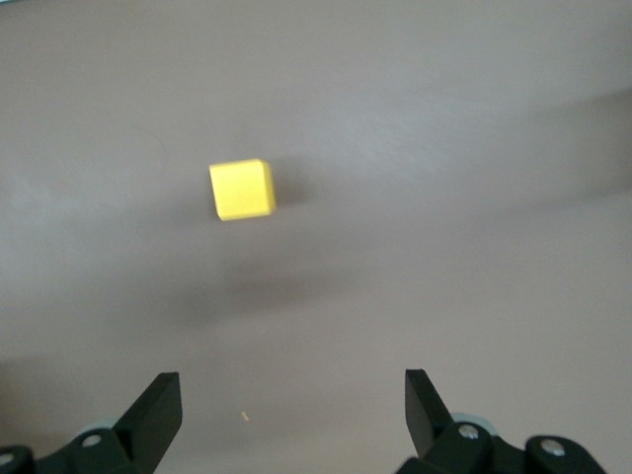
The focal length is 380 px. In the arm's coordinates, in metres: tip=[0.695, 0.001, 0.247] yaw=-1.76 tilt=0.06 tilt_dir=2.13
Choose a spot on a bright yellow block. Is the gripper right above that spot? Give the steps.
Bright yellow block: at (242, 183)
Where the gripper would land: (315, 258)
Error right in the picture ≈ -0.062 m
Error up in the picture ≈ 0.082 m
Picture right, in the arm's axes = (cos(yaw), sin(yaw)) = (cos(-1.76), sin(-1.76)) = (-0.188, -0.982)
Picture up, in the arm's axes = (-sin(yaw), cos(yaw)) = (0.982, -0.188)
Move = error right × picture right + error up × picture up = -0.062 × (-0.188, -0.982) + 0.082 × (0.982, -0.188) = (0.092, 0.045) m
Target = tip + move = (0.695, 0.001) + (0.092, 0.045) = (0.787, 0.046) m
Length of the move = √(0.092² + 0.045²) = 0.102 m
Lined up (within 0.02 m)? 0.102 ≥ 0.02, so no
